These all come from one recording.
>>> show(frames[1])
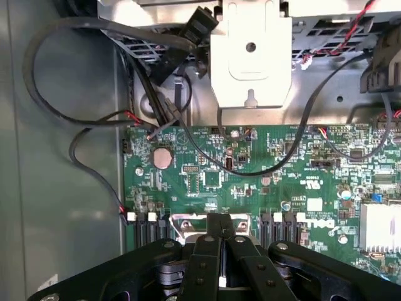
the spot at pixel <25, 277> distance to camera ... 131 mm.
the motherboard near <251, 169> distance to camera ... 235 mm.
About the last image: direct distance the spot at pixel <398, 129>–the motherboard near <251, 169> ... 136 mm.
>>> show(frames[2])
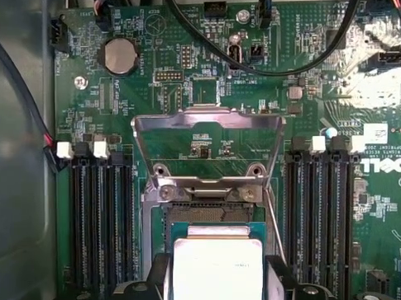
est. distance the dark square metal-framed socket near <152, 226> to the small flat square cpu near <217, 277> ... 60 mm.
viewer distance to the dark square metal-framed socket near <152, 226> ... 186 mm.
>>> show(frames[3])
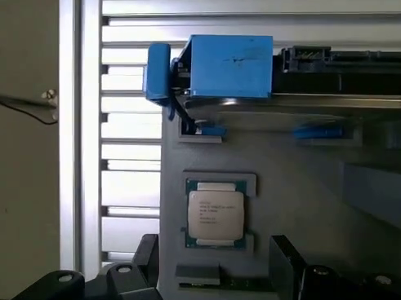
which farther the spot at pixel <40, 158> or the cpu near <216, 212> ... The spot at pixel <40, 158>.
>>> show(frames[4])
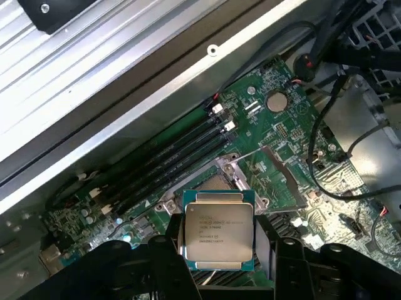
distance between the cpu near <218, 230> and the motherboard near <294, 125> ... 158 mm.
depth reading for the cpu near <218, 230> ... 141 mm.
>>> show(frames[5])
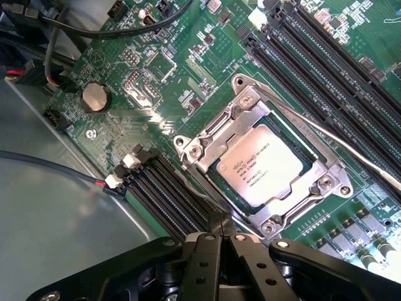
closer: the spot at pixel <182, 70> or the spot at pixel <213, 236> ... The spot at pixel <213, 236>.
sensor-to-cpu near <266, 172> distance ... 154 mm.
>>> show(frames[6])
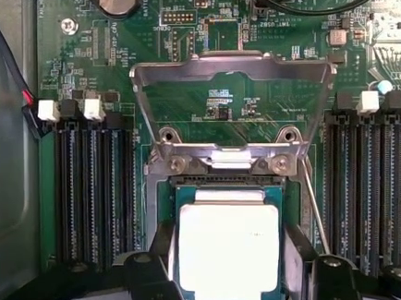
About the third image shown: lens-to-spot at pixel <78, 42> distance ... 266 mm.
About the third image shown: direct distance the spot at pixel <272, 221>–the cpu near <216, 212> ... 48 mm.
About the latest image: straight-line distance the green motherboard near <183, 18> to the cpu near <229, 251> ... 105 mm.
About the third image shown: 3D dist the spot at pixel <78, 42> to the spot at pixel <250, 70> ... 213 mm.
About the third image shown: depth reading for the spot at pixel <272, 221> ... 257 mm.
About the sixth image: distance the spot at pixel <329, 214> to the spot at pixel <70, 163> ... 121 mm.
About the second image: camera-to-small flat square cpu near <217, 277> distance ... 139 mm.
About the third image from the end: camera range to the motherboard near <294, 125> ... 252 mm.
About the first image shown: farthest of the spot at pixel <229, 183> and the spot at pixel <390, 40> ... The spot at pixel <229, 183>.
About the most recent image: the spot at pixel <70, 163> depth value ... 171 mm.
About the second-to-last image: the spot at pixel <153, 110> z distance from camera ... 172 mm.
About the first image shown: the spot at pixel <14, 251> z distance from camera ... 125 mm.
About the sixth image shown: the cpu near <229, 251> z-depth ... 149 mm.
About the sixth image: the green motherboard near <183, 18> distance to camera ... 166 mm.
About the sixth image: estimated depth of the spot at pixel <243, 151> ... 157 mm.
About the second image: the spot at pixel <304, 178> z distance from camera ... 183 mm.
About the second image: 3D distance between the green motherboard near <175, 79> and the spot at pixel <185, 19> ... 38 mm.
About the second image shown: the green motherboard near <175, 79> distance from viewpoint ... 191 mm.
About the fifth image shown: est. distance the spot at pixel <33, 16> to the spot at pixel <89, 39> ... 59 mm.
